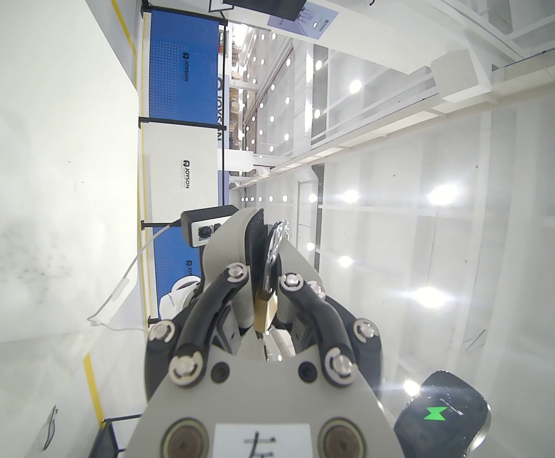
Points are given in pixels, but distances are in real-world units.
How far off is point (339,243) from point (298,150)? 282 centimetres
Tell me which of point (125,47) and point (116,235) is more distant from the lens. point (125,47)
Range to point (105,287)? 42 centimetres
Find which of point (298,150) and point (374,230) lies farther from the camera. point (298,150)
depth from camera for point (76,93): 29 centimetres
